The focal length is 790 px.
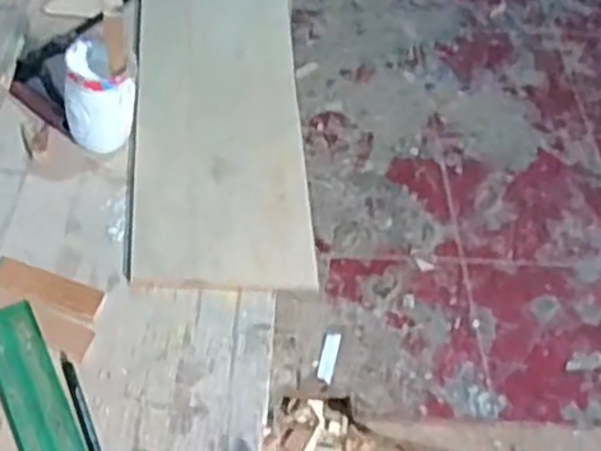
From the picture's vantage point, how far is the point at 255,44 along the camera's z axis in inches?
33.16

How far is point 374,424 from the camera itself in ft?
4.212

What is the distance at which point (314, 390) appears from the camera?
130.2cm

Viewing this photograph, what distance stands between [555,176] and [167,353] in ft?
3.915

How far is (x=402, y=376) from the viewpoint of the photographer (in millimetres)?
1323

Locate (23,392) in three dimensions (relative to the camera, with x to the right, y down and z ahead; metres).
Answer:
(-0.214, 0.130, 0.578)

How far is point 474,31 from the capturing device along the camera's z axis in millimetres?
1880

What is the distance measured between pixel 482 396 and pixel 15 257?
0.892m

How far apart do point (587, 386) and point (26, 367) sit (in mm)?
1031

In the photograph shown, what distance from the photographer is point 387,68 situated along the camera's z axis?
175.7 centimetres

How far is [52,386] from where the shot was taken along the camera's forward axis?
584mm

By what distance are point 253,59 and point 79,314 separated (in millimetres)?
339

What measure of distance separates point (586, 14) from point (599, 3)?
0.172 feet

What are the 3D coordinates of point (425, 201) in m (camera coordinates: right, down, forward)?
(0.222, -0.044, 1.557)

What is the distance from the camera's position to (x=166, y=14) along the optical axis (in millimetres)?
850

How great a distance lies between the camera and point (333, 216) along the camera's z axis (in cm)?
151.2

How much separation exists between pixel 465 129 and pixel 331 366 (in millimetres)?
619

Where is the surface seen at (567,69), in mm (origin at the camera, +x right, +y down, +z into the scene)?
(553, -333, 1852)
